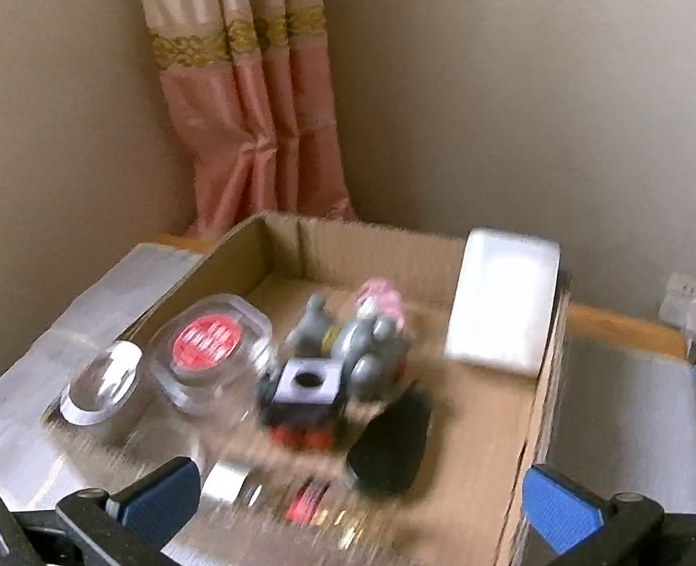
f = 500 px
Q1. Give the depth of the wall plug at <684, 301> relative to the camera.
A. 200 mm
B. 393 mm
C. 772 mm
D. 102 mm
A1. C.

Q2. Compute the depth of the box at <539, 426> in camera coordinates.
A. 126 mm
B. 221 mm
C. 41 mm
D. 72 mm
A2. B.

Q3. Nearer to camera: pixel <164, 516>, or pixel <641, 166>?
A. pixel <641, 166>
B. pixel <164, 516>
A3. B.

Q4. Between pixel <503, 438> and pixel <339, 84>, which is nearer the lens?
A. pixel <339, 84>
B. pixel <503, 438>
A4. B.

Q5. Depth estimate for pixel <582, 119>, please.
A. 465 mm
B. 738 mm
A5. B.

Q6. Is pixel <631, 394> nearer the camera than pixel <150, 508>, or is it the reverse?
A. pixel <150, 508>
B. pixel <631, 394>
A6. A.

